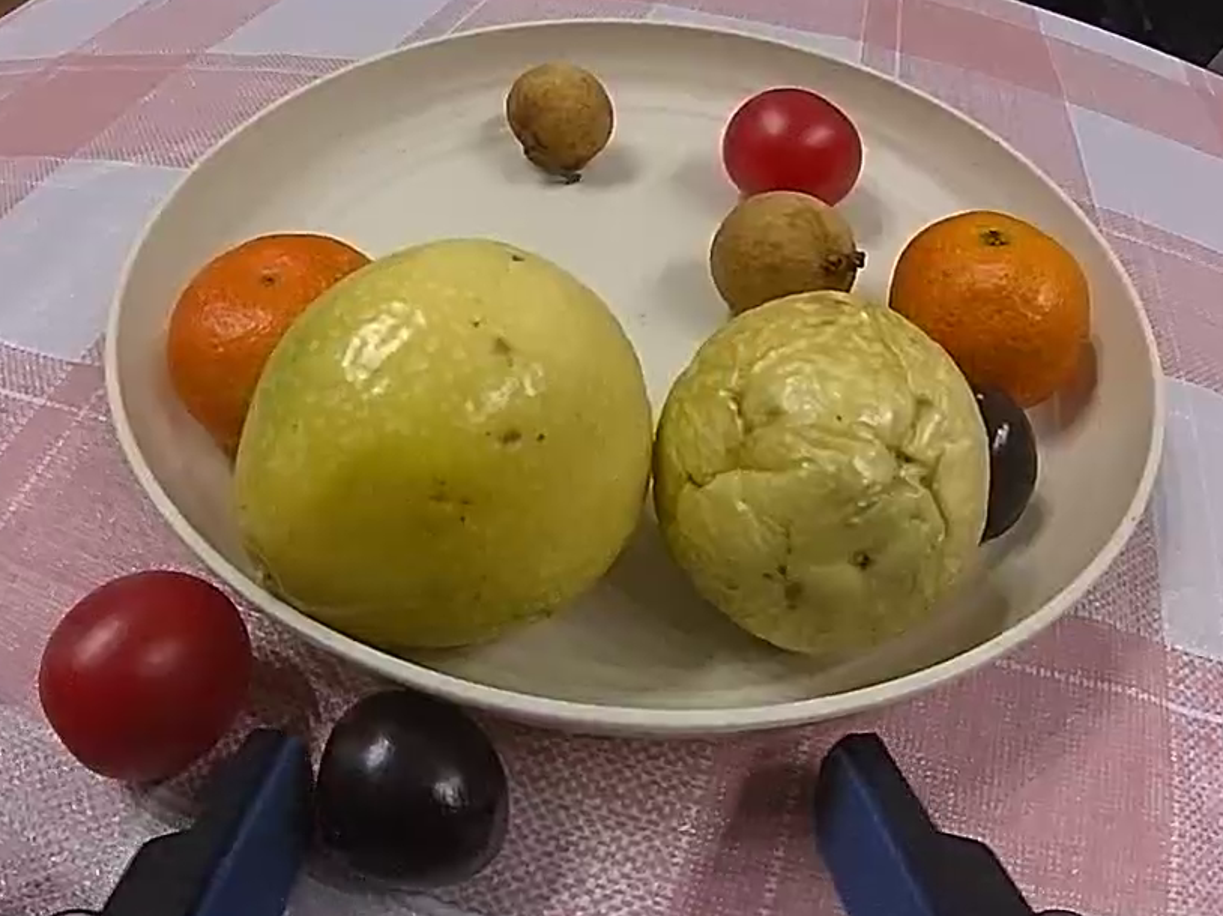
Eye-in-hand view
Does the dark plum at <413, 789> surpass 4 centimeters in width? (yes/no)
no
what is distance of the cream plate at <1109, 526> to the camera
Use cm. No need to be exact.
12 centimeters
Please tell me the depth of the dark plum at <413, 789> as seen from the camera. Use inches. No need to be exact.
4 inches
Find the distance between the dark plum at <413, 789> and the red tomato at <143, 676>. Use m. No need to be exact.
0.04 meters
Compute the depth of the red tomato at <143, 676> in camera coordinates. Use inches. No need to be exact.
4 inches
